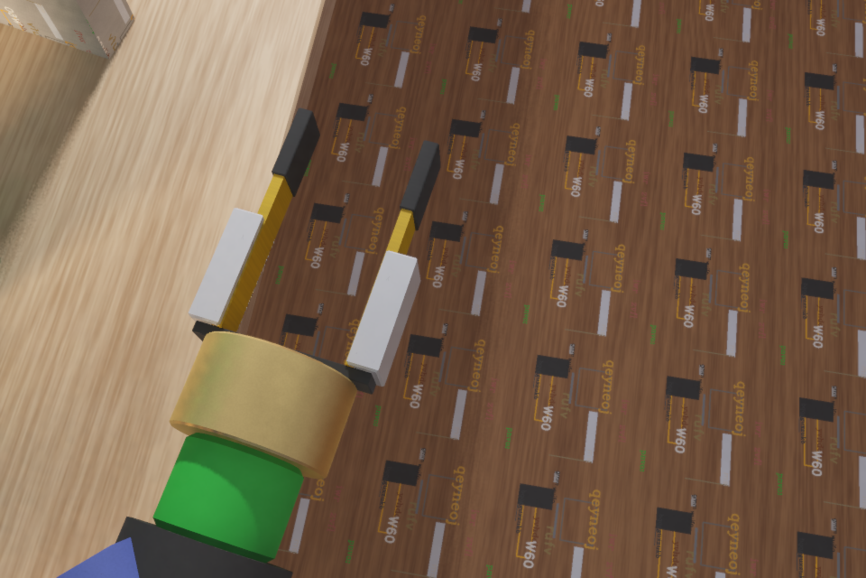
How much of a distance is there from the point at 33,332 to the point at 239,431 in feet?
0.700

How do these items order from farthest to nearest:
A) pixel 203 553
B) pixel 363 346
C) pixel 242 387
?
pixel 363 346 > pixel 242 387 > pixel 203 553

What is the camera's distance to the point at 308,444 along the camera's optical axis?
384 millimetres

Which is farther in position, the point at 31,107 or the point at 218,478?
the point at 31,107

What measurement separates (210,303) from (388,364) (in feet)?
0.295

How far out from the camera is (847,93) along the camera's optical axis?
1672mm

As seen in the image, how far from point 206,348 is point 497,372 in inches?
43.17

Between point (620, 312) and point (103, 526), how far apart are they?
1.152 m

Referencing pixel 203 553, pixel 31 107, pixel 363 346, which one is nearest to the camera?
pixel 203 553

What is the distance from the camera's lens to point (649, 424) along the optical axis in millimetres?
1433

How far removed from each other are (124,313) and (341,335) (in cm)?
97.7

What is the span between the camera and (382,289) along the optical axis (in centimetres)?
41.7

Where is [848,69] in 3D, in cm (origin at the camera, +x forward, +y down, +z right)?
(169.2, -42.3, 80.4)

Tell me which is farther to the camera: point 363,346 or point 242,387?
point 363,346

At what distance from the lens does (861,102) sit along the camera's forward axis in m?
1.664

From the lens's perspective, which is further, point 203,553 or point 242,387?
point 242,387

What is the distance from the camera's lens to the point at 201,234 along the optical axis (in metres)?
0.539

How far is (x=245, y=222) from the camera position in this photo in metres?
0.432

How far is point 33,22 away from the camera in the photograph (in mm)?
580

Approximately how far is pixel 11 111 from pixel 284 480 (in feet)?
1.137

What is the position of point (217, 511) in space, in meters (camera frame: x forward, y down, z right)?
(0.370, 0.094, -0.091)

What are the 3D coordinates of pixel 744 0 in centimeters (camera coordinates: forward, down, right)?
(175.7, -57.9, 62.6)

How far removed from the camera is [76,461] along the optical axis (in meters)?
0.487
